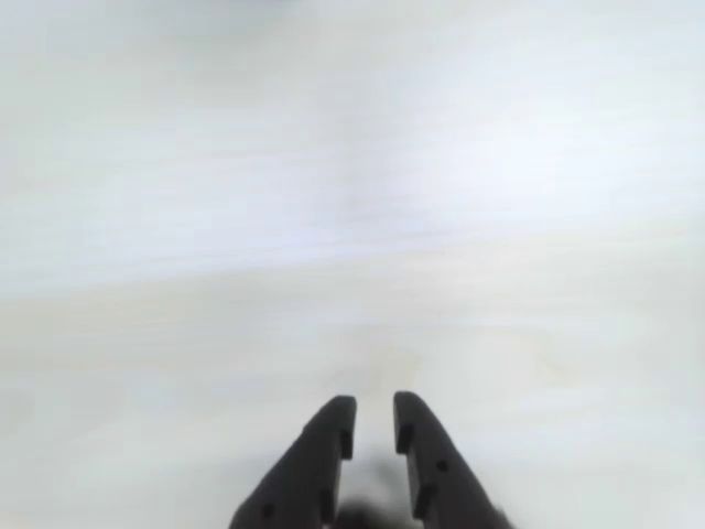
Input: Give the depth of the point at (x=279, y=436) relative to the camera.
a) 24.0 cm
b) 12.1 cm
c) 33.8 cm
d) 17.0 cm
Output: d) 17.0 cm
Input: How far are the point at (x=695, y=269) and the point at (x=561, y=225) from each other?
a) 5.7 cm
b) 9.4 cm
Output: a) 5.7 cm
Input: I'd like the distance from the camera to the point at (x=561, y=225).
a) 10.0 cm
b) 15.4 cm
Output: b) 15.4 cm
